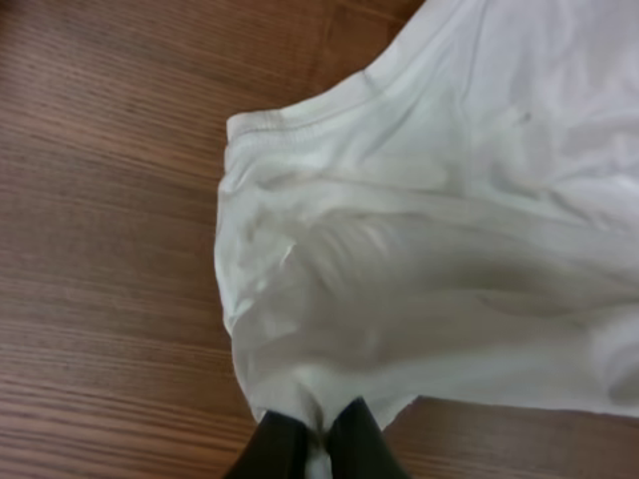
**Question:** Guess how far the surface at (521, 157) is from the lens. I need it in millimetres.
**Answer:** Approx. 214 millimetres.

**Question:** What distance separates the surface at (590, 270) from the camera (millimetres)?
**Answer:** Approx. 240 millimetres.

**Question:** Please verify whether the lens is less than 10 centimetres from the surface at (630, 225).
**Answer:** No.

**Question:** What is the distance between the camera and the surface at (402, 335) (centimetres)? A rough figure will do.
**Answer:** Approx. 22 centimetres.

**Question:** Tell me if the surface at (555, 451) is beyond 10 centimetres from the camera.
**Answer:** Yes.

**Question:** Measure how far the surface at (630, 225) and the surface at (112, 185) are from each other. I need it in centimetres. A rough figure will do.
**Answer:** Approx. 27 centimetres.

